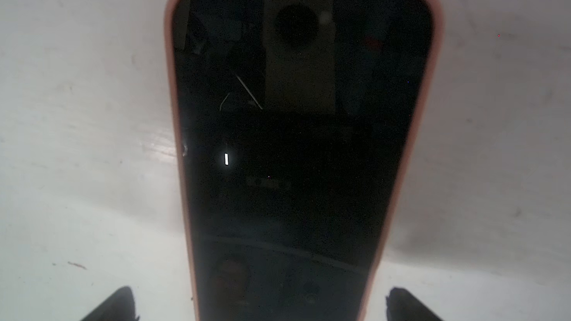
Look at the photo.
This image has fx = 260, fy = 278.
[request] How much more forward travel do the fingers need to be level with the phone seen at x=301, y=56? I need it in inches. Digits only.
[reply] 0.8
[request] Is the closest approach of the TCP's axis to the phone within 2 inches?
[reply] no
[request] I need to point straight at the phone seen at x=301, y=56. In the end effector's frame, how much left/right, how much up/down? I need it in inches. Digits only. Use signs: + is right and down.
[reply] (0.5, -3.0)
